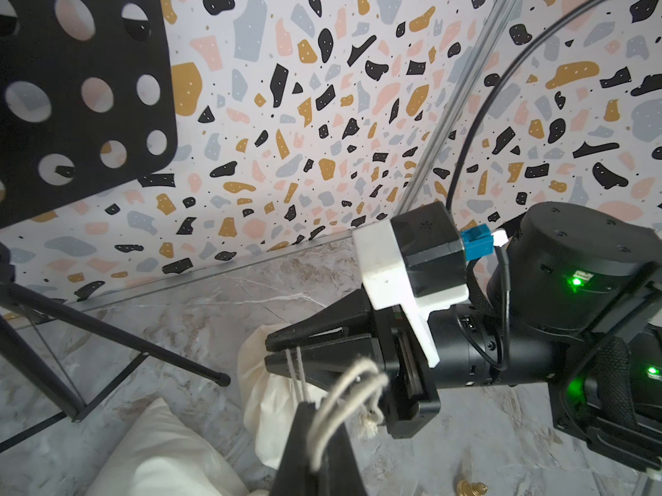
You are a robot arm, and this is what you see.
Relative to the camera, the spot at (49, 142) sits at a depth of 19.4 cm.
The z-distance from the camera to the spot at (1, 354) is 25.2 cm.
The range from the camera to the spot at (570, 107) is 57.8 cm.
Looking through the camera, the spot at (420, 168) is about 84.5 cm away.
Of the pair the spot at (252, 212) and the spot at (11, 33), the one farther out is the spot at (252, 212).
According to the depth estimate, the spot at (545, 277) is 15.0 cm from the camera.
